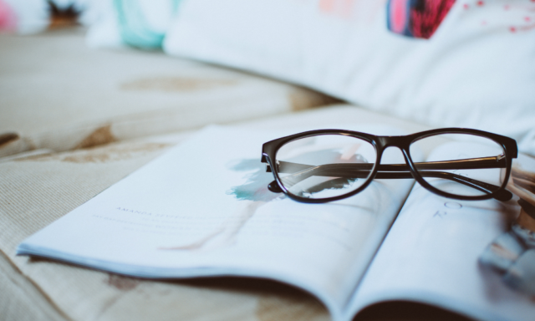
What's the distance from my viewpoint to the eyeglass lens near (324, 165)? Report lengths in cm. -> 23.3 centimeters
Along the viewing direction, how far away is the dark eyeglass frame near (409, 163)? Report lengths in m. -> 0.222 meters
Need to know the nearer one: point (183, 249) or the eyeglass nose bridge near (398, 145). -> point (183, 249)
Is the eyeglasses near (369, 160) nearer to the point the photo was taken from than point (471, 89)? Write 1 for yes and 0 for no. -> 1
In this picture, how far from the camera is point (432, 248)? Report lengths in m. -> 0.173 meters
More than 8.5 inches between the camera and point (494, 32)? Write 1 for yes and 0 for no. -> 1
